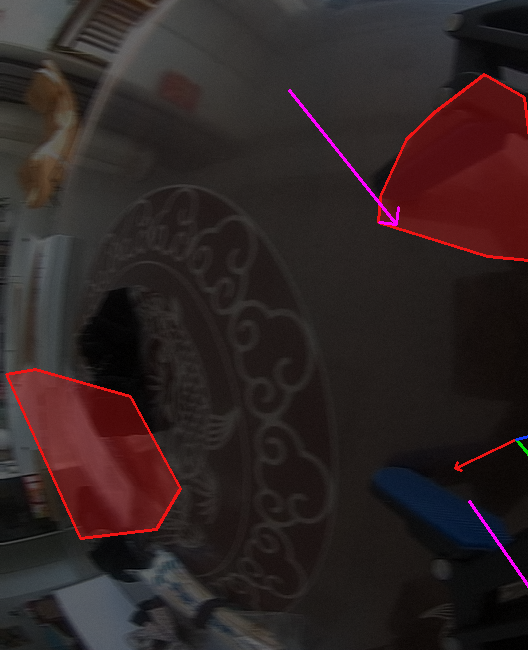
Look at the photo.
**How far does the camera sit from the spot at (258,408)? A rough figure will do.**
About 6 in

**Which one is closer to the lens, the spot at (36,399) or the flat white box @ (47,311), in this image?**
The flat white box @ (47,311)

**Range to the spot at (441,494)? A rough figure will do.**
About 3 in

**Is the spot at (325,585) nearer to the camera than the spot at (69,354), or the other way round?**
The spot at (325,585)

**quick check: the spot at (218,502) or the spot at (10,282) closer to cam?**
The spot at (218,502)

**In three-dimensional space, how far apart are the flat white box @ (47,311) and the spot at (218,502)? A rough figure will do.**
About 14 in

